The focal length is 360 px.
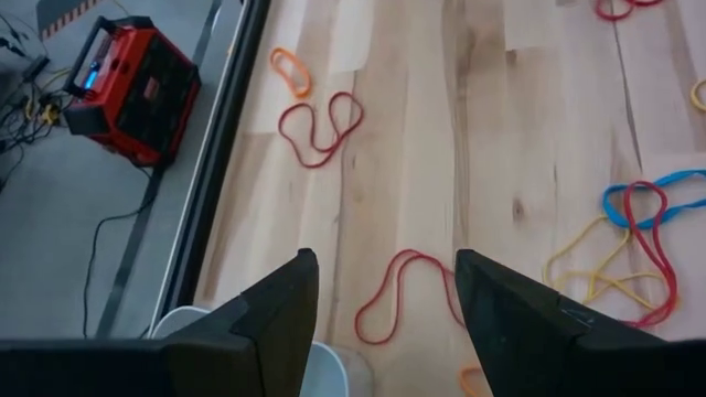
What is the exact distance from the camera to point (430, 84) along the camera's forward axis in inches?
13.13

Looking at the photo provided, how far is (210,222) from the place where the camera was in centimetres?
34.9

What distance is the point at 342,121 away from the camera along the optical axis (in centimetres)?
34.9

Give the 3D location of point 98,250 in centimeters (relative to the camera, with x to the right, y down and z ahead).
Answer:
(-113.3, 21.5, 155.8)

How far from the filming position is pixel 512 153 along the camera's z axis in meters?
0.287

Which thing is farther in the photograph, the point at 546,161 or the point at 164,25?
the point at 164,25

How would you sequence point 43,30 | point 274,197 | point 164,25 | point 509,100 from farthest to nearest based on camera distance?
point 43,30, point 164,25, point 274,197, point 509,100

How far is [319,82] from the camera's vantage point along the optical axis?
1.234 ft

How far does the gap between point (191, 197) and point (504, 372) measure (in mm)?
334

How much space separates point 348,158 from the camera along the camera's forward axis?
0.332 metres

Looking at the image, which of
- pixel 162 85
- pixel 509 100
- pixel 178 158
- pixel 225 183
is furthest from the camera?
pixel 178 158

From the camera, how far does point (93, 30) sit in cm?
134.7

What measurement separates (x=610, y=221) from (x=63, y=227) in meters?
2.126

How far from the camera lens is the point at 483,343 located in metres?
0.088

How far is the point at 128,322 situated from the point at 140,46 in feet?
3.543

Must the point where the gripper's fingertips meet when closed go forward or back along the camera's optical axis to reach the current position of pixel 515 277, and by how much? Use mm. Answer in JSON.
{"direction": "back", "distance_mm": 24}

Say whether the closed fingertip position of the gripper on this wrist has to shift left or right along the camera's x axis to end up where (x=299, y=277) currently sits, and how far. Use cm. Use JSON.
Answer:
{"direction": "left", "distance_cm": 2.4}

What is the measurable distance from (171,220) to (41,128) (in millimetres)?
1269

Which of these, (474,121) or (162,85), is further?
(162,85)

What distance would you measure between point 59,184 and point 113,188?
1.284 ft

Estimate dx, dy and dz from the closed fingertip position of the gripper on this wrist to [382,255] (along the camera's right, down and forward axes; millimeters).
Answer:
(11, 24, 180)

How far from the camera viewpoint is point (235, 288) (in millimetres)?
319

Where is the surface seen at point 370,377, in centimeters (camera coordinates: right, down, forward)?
(1.0, 12.6, 25.5)

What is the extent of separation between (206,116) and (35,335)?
1178 mm

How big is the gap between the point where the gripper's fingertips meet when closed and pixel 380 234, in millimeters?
187

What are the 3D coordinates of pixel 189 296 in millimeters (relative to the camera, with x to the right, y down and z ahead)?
(-153, 86, 326)
